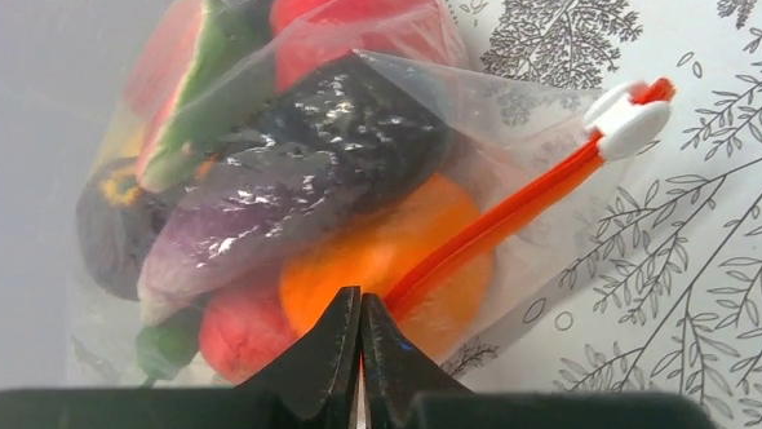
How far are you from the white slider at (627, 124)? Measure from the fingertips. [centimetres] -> 8.3 centimetres
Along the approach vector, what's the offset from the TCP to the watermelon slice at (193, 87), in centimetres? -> 6.1 centimetres
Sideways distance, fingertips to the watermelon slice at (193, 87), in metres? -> left 0.055 metres
